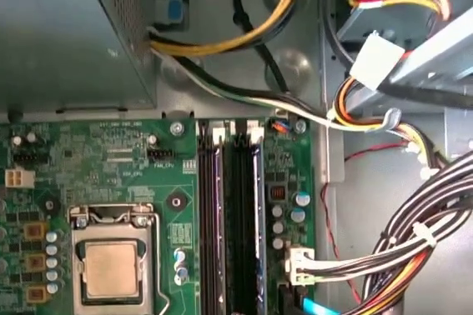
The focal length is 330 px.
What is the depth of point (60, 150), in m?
0.197
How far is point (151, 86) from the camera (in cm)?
18.7
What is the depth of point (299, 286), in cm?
18.0
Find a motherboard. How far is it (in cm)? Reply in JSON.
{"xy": [39, 174], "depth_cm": 19.6}
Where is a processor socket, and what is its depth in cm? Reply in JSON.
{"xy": [112, 271], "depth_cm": 19.0}
